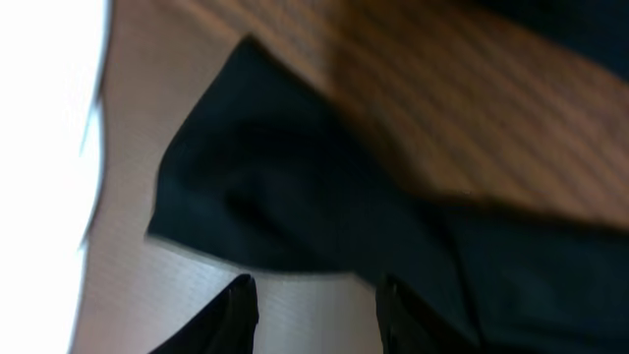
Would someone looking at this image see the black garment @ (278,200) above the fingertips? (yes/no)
Yes.

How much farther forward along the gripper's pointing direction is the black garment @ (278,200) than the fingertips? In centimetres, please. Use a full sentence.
The approach-axis offset between the TCP and the black garment @ (278,200) is 8 centimetres.

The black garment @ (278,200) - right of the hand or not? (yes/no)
No.

